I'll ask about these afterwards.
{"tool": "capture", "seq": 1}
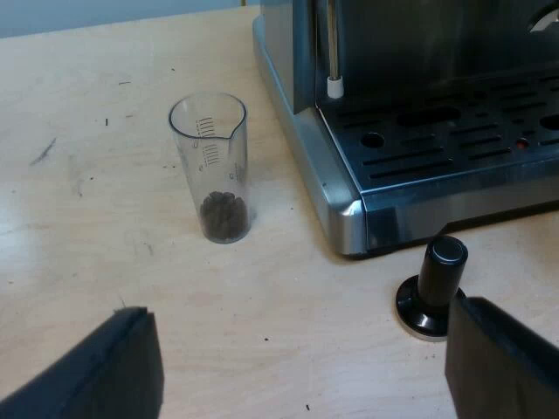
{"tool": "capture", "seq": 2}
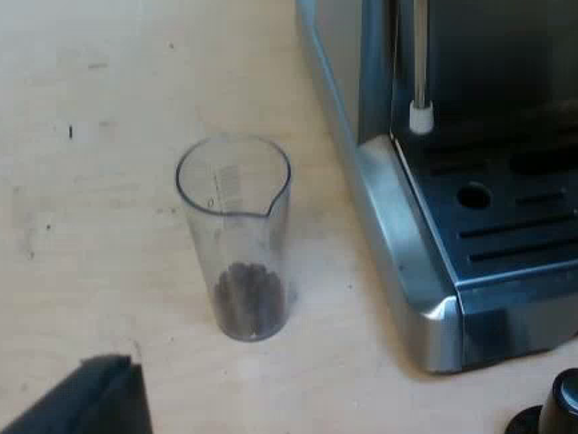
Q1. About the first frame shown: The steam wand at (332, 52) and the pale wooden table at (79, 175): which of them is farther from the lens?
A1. Farther: the pale wooden table

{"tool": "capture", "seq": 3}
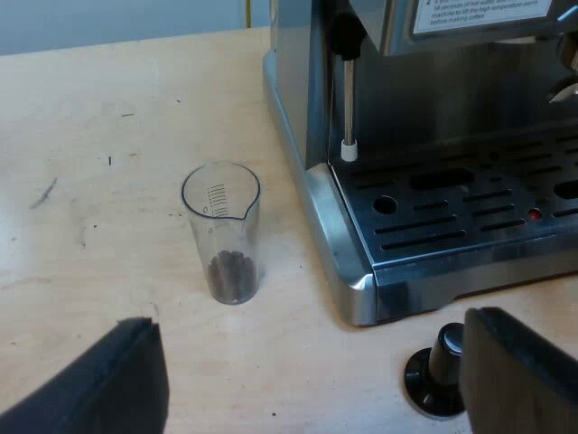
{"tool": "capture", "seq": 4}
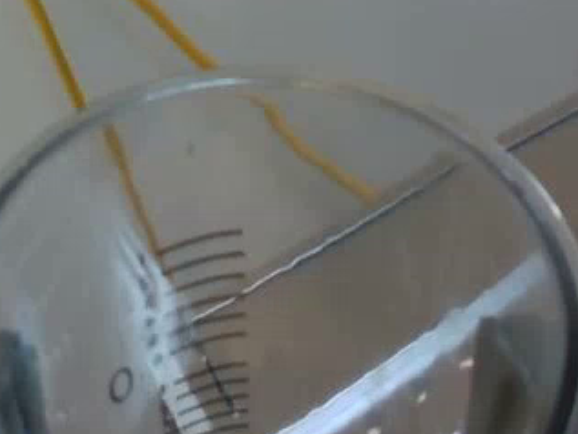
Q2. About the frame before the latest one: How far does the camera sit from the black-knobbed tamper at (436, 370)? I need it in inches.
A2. Looks like 14.1 inches.

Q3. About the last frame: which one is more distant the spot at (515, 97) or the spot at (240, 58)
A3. The spot at (515, 97) is further away.

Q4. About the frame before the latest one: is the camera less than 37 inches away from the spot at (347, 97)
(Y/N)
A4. Y

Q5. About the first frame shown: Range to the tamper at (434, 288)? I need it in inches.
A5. 13.4 inches.

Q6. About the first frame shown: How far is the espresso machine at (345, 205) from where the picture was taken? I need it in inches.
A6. The camera is 14.9 inches from the espresso machine at (345, 205).

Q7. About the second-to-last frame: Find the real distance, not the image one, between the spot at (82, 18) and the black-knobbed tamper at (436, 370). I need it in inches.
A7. Somewhere around 41.1 inches.

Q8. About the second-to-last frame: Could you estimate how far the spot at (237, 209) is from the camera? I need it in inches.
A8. It's 15.5 inches away.

